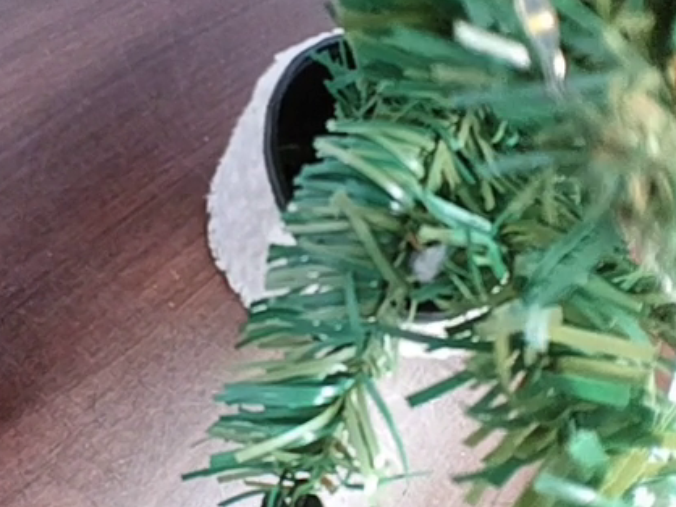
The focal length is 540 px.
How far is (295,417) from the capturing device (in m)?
0.097

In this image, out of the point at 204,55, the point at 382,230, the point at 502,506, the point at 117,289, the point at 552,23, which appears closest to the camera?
the point at 552,23

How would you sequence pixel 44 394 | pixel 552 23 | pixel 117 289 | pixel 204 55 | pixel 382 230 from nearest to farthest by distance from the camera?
1. pixel 552 23
2. pixel 382 230
3. pixel 44 394
4. pixel 117 289
5. pixel 204 55

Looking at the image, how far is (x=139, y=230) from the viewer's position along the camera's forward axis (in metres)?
0.186

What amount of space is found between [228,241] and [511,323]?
0.133 metres

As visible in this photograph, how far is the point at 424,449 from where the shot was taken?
0.227 meters

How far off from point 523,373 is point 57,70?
0.193 metres

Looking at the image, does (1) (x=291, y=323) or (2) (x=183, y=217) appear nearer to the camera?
(1) (x=291, y=323)

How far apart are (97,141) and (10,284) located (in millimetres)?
63

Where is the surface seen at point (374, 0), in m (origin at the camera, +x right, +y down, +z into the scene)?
(0.006, -0.035, 0.070)

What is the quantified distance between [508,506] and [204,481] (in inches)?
6.15

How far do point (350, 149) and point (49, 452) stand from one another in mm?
140

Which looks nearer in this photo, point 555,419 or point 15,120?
point 555,419

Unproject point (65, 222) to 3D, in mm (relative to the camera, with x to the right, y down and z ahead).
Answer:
(-94, -11, 172)

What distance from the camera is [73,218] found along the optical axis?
174 millimetres

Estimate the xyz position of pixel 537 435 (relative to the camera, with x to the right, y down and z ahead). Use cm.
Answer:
(2.9, 2.6, 7.1)

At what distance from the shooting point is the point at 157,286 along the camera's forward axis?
18.4 cm

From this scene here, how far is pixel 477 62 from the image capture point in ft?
0.202

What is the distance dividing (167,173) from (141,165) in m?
0.010

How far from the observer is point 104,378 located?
0.167m

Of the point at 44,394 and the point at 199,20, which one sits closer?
the point at 44,394

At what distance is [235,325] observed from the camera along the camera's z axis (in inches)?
7.72

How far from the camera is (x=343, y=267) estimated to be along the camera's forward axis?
95 millimetres
